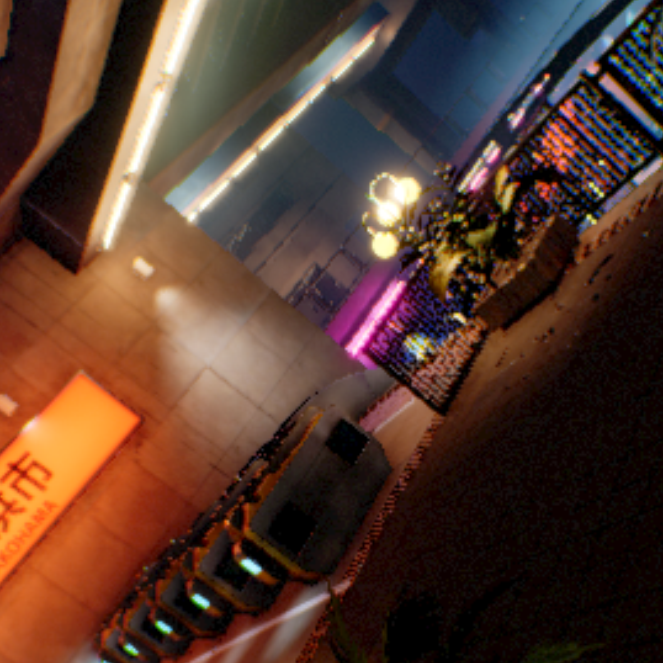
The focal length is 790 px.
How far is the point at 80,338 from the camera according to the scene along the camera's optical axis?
17.1 metres

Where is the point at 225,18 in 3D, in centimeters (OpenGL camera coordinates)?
(-329, 941, -2700)

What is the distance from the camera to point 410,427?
32.9 feet

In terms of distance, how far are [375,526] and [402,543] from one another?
1130 millimetres

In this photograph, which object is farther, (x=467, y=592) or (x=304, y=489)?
(x=304, y=489)

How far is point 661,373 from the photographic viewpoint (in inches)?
198

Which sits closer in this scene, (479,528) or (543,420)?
(479,528)

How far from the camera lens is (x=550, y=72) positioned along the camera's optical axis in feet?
71.0

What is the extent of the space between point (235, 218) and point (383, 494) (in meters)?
47.3

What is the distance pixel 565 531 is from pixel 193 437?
1332 cm

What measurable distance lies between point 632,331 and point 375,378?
28.1 feet

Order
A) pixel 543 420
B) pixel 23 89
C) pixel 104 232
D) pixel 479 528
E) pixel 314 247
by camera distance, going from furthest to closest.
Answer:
1. pixel 314 247
2. pixel 104 232
3. pixel 23 89
4. pixel 543 420
5. pixel 479 528

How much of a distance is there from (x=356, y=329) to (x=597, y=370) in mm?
20615

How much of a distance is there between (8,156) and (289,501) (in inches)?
344

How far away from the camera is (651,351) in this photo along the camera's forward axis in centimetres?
543

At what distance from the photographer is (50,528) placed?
14.5 metres

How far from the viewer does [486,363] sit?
29.7ft

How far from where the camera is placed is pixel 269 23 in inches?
1213

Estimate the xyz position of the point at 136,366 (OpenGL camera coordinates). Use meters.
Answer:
(-4.22, -0.89, -17.35)

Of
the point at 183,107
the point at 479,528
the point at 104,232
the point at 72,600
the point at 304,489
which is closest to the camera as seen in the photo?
the point at 479,528

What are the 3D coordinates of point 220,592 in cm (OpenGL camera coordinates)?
(-139, -332, -950)

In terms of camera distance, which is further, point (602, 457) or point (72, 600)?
point (72, 600)

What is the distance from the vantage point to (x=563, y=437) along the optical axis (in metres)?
5.62
